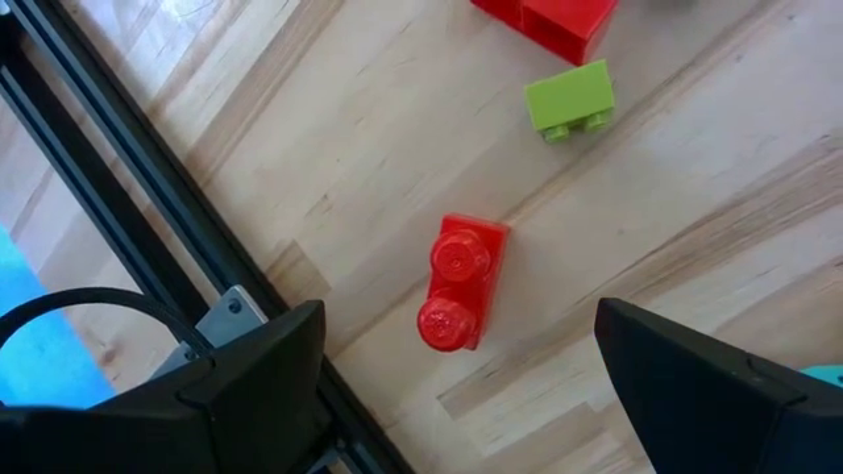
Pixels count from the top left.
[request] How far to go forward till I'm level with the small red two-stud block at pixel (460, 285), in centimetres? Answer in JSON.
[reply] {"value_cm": 8.4}
